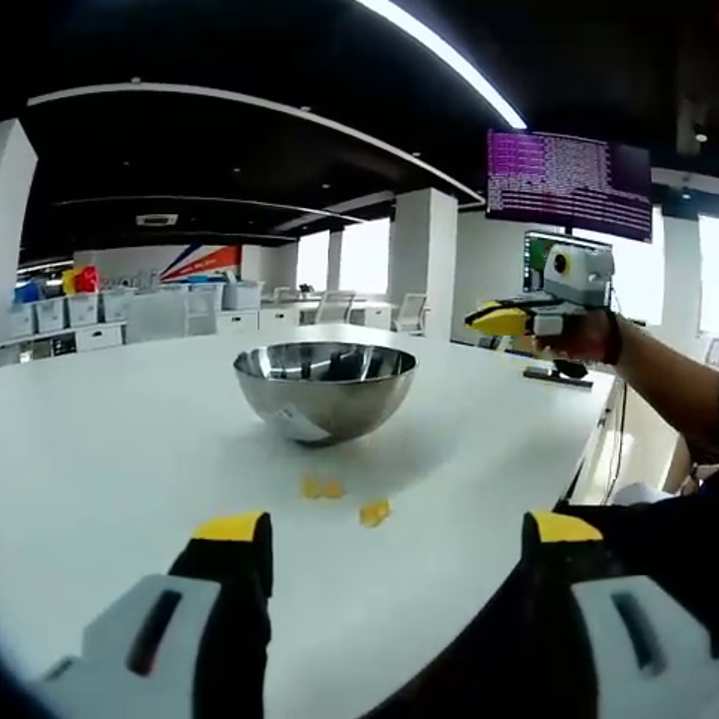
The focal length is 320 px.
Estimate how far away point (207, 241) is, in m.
5.598
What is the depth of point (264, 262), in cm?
597.6
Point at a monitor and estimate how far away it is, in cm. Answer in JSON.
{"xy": [562, 180], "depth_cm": 82.9}
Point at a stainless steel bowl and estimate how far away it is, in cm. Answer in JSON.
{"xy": [319, 393], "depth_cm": 25.1}
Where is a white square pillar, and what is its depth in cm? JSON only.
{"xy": [423, 247], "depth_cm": 449.5}
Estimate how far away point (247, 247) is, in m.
5.917
